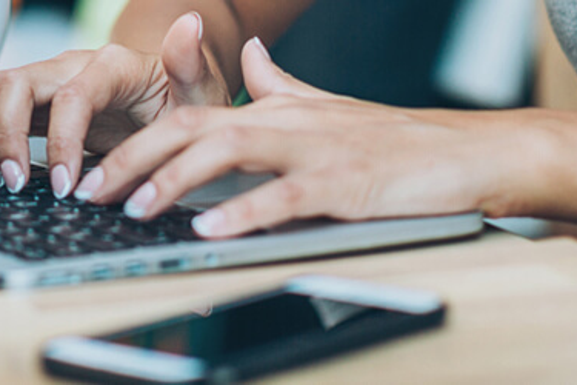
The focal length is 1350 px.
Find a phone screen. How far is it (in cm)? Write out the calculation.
Position in the image: (248, 325)
Edges: (105, 339), (405, 316)
Size in pixels = sqrt((405 - 105)**2 + (339 - 316)**2) = 301 px
True size ~ 8.5 cm
Distance from the camera = focal length * true size / size in pixels = 1350 * 8.5 / 301 = 38.1 cm
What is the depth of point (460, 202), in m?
0.540
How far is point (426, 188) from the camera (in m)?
0.535
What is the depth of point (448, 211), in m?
0.538
